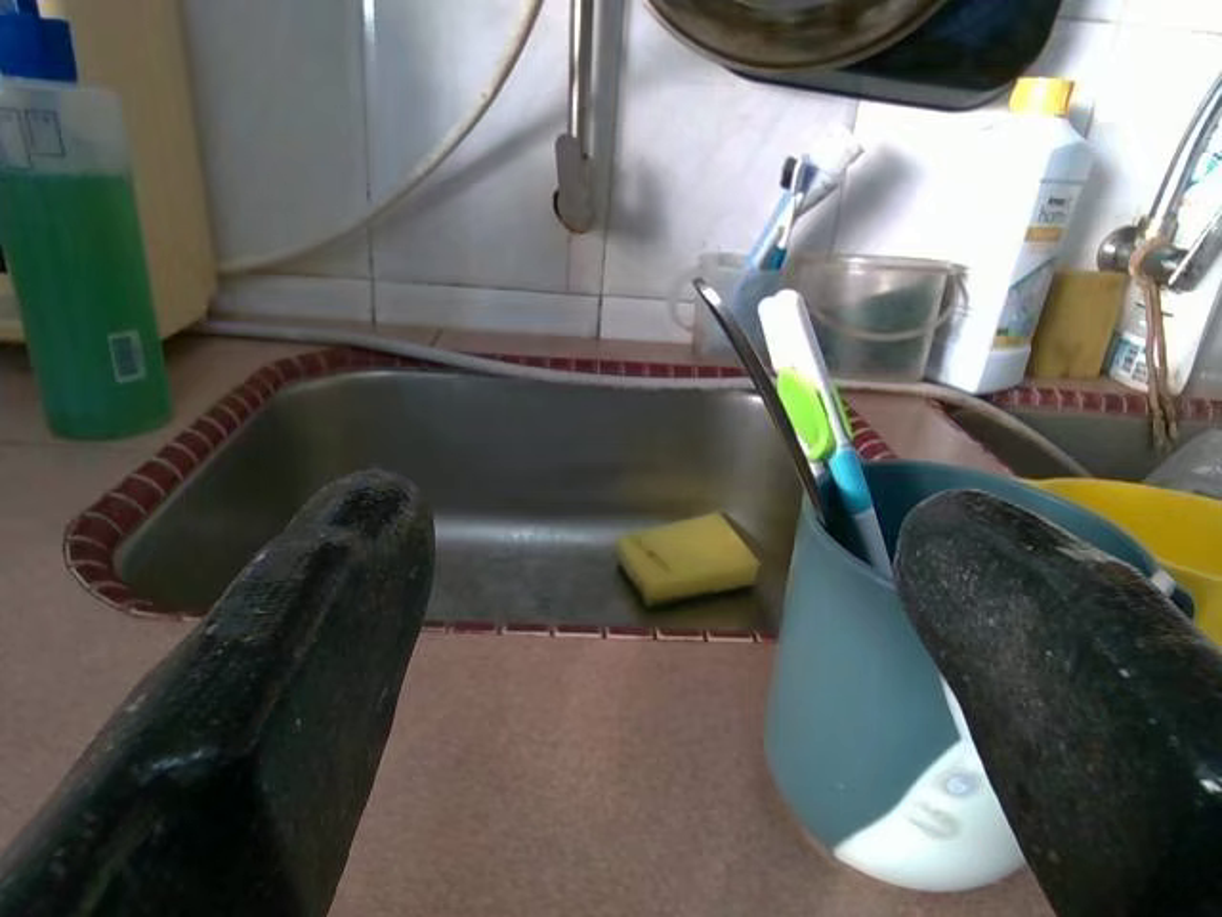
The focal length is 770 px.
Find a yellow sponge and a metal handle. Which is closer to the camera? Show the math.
Yellow sponge: pixel (688, 554), depth ≈ 59.0 cm
Metal handle: pixel (770, 396), depth ≈ 20.5 cm
Comparison: 20.5 < 59.0
Closer to the camera: metal handle
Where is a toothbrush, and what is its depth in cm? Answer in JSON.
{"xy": [812, 409], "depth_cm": 20.1}
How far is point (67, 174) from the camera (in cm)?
35.2
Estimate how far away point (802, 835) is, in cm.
21.4
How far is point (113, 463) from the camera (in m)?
0.38
